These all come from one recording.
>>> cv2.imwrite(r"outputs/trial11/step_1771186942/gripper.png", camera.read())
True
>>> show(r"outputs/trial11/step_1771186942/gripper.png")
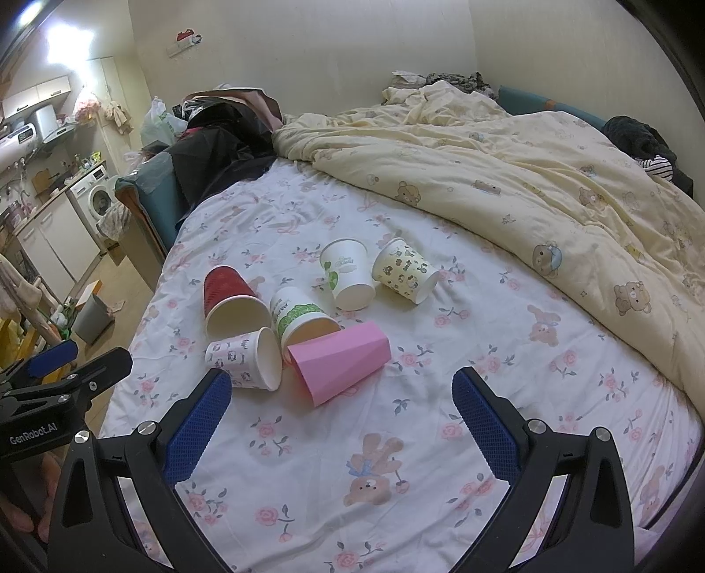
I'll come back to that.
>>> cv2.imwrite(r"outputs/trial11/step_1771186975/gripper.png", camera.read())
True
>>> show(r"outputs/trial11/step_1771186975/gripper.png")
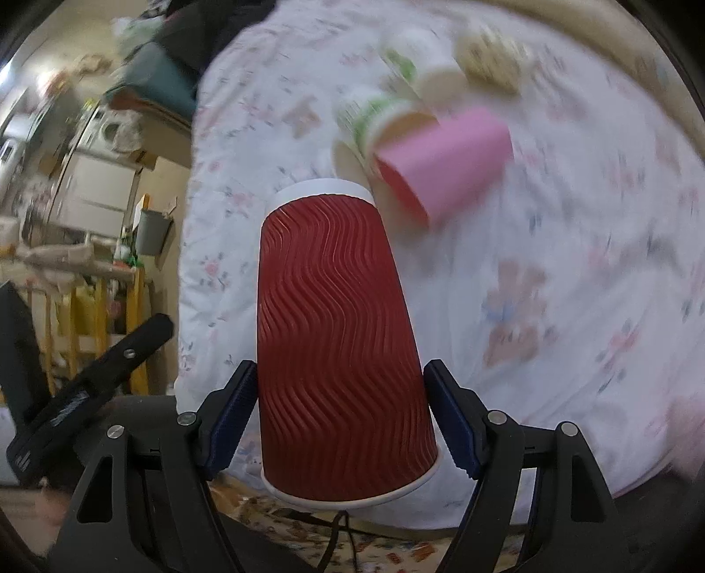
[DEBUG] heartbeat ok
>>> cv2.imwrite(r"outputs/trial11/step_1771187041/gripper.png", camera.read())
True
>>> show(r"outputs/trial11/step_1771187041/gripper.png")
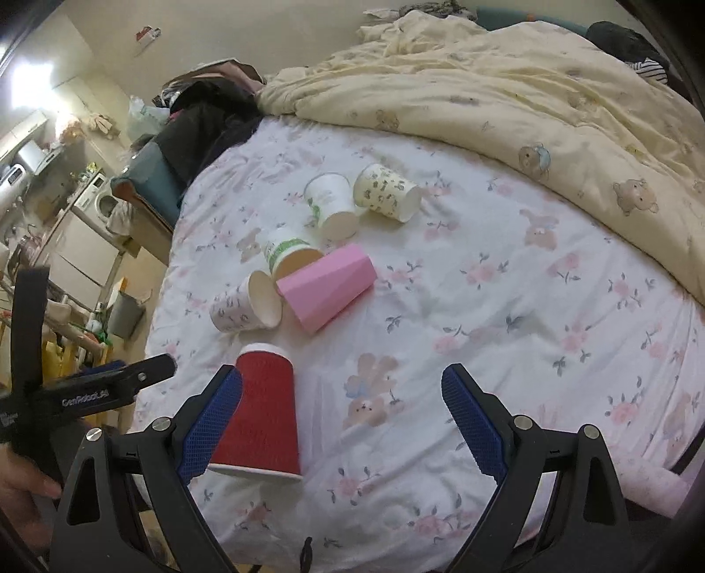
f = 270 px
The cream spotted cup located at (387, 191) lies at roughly 31.4cm from the camera.
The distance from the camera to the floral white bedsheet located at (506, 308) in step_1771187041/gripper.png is 23.0cm.
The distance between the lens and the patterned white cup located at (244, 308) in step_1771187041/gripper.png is 28.2cm.
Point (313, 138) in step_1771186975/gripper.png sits 26.8cm from the camera.
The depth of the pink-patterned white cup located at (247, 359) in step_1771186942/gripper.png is 25.3cm.
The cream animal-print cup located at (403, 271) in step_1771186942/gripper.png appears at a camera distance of 33.2cm.
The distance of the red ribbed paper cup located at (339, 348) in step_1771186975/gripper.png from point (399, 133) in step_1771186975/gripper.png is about 15.8cm.
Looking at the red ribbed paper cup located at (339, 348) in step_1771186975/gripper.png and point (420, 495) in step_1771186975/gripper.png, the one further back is point (420, 495) in step_1771186975/gripper.png.
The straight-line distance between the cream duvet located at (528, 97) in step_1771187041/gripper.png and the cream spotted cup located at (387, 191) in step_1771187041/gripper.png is 36.8cm.
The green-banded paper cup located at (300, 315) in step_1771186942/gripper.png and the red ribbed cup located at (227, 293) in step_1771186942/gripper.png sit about 9.5cm from each other.
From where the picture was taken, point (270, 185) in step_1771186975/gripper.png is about 28.4cm away.
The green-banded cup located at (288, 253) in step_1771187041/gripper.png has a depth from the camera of 28.7cm.
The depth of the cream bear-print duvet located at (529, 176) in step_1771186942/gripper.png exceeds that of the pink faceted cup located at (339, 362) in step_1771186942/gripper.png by 17.8cm.
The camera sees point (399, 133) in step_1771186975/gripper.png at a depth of 16.6cm.
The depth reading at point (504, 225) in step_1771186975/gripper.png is 17.4cm.
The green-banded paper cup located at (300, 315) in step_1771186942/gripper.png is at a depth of 28.3cm.
